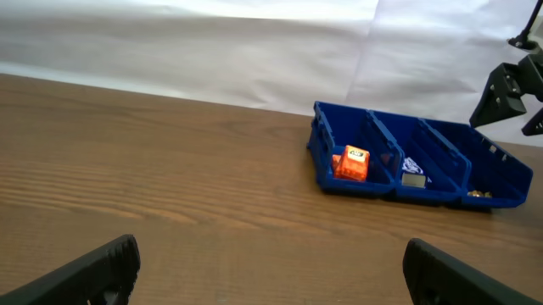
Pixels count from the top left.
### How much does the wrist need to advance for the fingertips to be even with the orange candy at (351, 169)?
27.1 centimeters

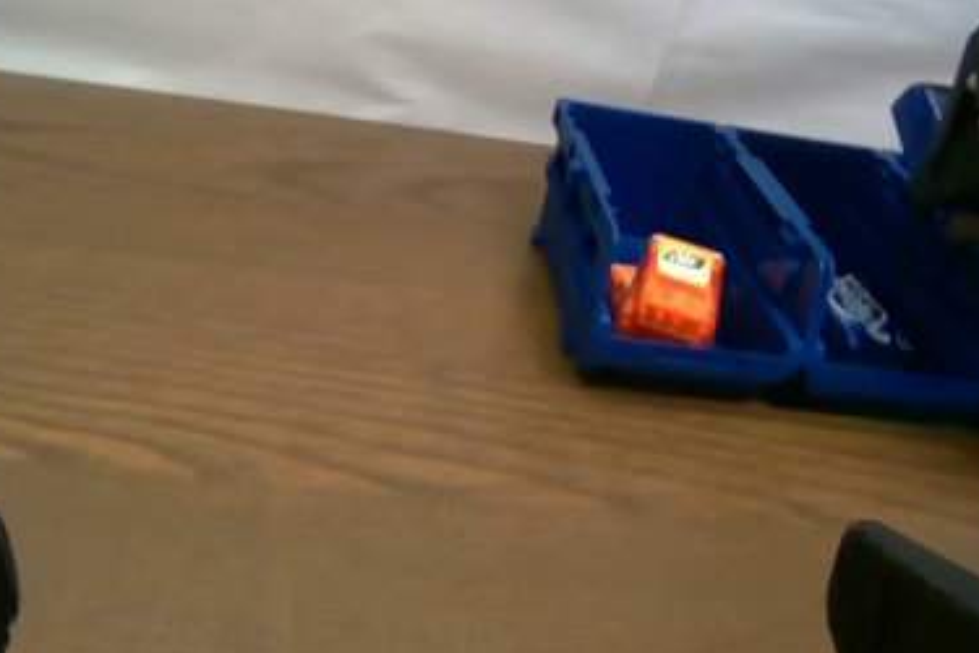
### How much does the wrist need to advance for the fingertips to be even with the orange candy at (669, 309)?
27.1 centimeters

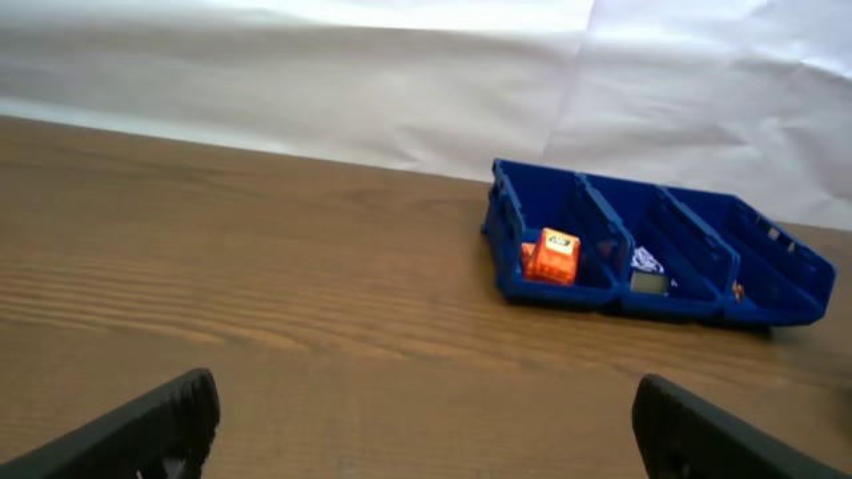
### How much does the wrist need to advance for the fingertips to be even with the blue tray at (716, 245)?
29.6 centimeters

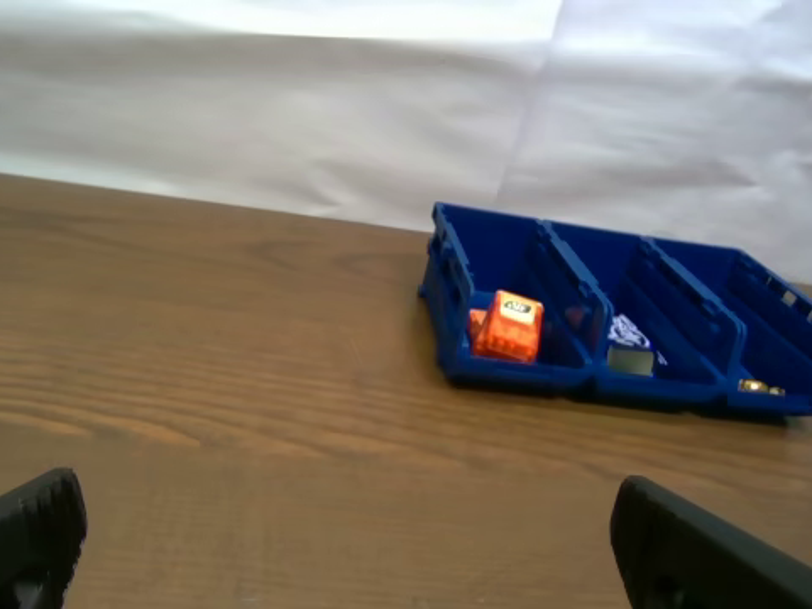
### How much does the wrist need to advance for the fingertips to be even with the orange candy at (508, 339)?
27.1 centimeters

